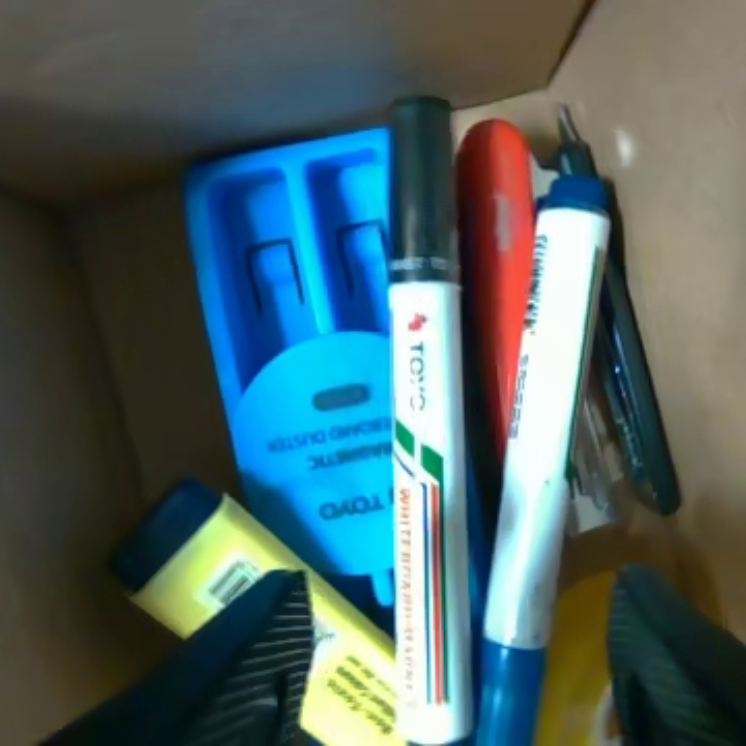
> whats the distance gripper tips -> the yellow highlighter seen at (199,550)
The yellow highlighter seen at (199,550) is 5.7 cm away.
